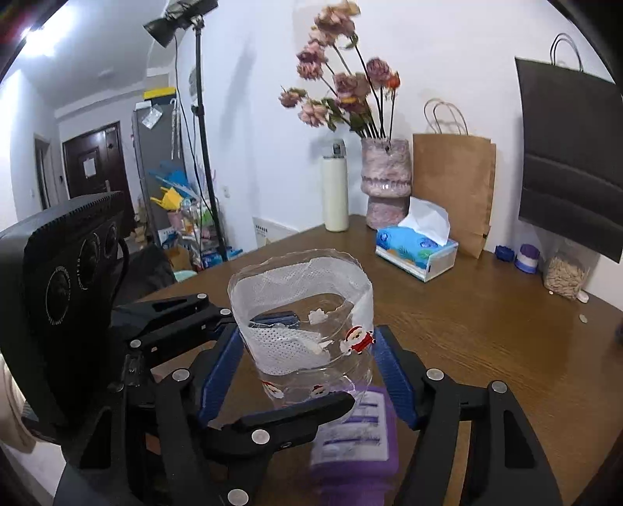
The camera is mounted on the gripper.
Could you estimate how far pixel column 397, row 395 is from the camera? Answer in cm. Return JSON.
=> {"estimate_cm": 7.8}
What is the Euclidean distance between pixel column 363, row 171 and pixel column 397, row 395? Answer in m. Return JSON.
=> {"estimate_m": 0.567}
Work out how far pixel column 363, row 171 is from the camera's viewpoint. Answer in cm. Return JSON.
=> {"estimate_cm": 55.9}
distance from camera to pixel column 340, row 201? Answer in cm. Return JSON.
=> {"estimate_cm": 57.9}
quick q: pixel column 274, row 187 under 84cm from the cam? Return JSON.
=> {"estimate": false}
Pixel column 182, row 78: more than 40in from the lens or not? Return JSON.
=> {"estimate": true}
